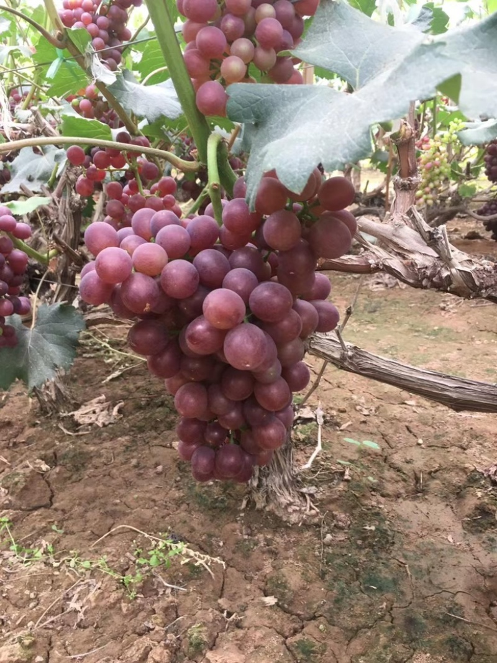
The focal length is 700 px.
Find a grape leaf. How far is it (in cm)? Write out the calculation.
Position in the image: (146, 98)
Edge pixels: (110, 86), (182, 111)
Size in pixels = sqrt((182 - 110)^2 + (111 - 86)^2) = 76 px
Actual size ≈ 6.7 cm
Distance = focal length * actual size / size in pixels = 700 * 6.7 / 76 = 61.7 cm
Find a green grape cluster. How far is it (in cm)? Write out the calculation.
Position in the image: (435, 162)
Edge pixels: (423, 204), (450, 122)
Size in pixels = sqrt((450 - 423)^2 + (204 - 122)^2) = 86 px
Actual size ≈ 17.8 cm
Distance = focal length * actual size / size in pixels = 700 * 17.8 / 86 = 144.9 cm
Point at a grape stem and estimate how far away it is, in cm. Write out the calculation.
Position in the image: (215, 176)
Edge pixels: (212, 133), (218, 225)
Size in pixels = sqrt((218 - 212)^2 + (225 - 133)^2) = 92 px
Actual size ≈ 6.4 cm
Distance = focal length * actual size / size in pixels = 700 * 6.4 / 92 = 48.7 cm
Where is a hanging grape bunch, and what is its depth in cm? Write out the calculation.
Position in the image: (226, 309)
Edge pixels: (202, 478), (241, 179)
Size in pixels = sqrt((241 - 202)^2 + (478 - 179)^2) = 302 px
Actual size ≈ 20.6 cm
Distance = focal length * actual size / size in pixels = 700 * 20.6 / 302 = 47.7 cm
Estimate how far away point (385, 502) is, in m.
0.832
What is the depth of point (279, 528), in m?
0.796
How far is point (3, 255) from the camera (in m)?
0.770
